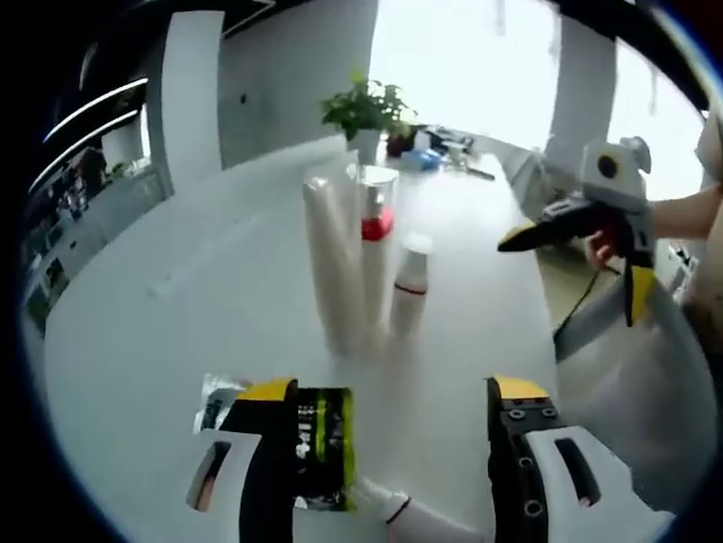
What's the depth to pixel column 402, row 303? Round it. 21 cm.
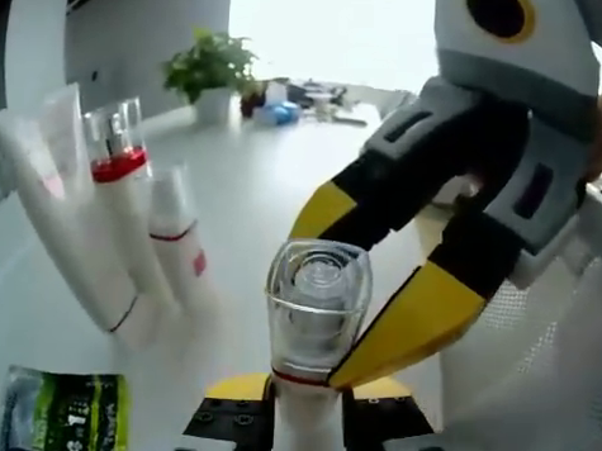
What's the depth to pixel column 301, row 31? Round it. 179 cm.
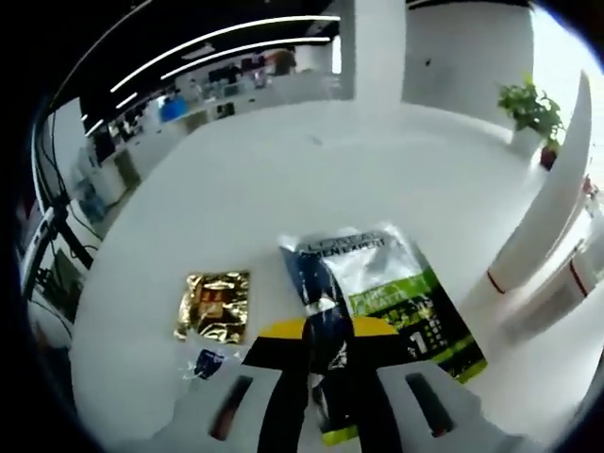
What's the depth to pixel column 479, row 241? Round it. 17 cm.
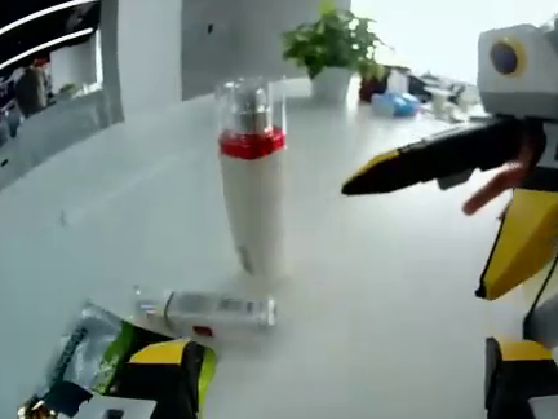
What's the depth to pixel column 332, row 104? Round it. 86 cm.
